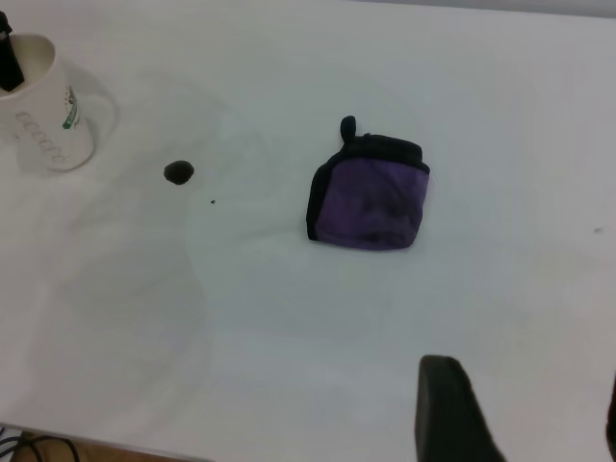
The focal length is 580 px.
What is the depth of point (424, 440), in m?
0.09
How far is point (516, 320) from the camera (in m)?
0.50
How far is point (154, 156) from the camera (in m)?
0.63
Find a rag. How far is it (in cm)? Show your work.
Pixel: (370, 198)
Opposite edges: (314, 174), (424, 199)
Size in pixels = √((424 - 314)² + (199 - 174)²) = 113 px
True size ≈ 11.1 cm
Distance from the camera = focal length · true size / size in pixels = 580 · 11.1 / 113 = 57.0 cm
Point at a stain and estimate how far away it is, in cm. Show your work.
Pixel: (178, 172)
Opposite edges: (169, 181), (189, 161)
Size in pixels = √((189 - 169)² + (181 - 161)²) = 28 px
True size ≈ 3.0 cm
Distance from the camera = focal length · true size / size in pixels = 580 · 3.0 / 28 = 62.1 cm
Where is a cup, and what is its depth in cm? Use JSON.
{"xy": [43, 101], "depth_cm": 54.2}
